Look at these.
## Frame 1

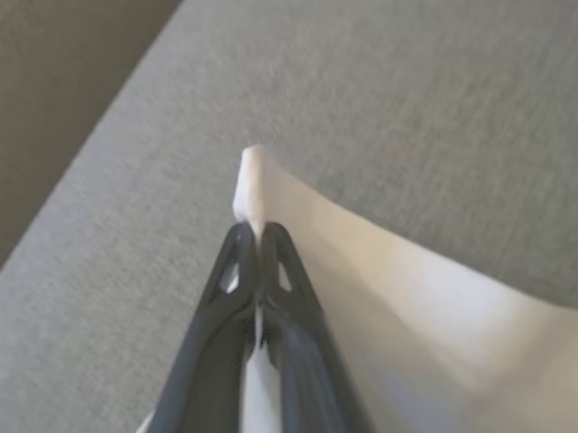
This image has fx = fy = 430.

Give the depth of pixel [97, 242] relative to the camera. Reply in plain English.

It's about 143 mm away.

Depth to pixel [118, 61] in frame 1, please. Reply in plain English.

About 261 mm.

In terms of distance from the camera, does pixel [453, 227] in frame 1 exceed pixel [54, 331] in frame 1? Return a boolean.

False

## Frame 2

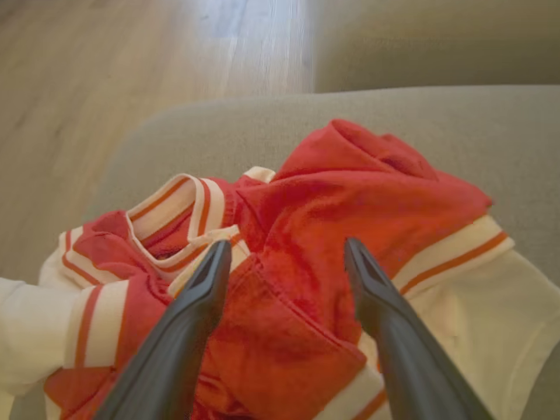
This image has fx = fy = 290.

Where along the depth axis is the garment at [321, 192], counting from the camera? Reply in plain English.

It's about 128 mm away.

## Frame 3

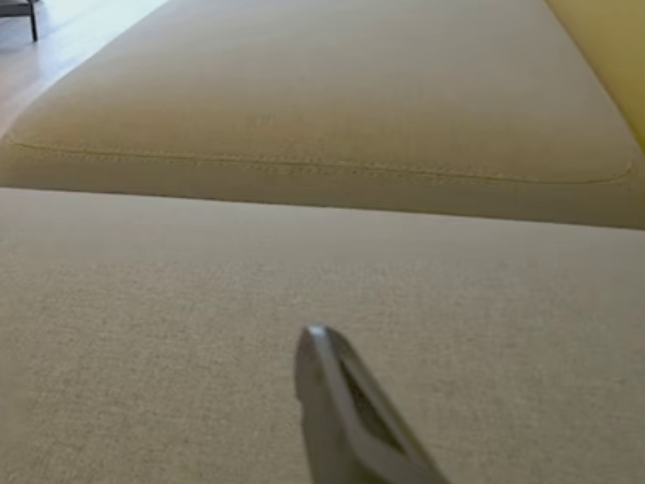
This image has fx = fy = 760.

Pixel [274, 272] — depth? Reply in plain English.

351 mm, roughly.

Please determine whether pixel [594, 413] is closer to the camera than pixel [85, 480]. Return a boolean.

False

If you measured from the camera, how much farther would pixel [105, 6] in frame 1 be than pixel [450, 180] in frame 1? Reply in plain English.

It's 134 mm deeper.

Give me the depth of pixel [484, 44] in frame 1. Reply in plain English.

Its depth is about 120 mm.

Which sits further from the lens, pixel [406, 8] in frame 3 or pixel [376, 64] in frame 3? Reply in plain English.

Pixel [406, 8] in frame 3 lies farther out.

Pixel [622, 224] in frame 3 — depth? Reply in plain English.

The depth is 634 mm.

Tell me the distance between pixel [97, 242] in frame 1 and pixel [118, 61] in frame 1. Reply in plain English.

Roughly 164 mm.

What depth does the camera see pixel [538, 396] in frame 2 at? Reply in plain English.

131 mm.

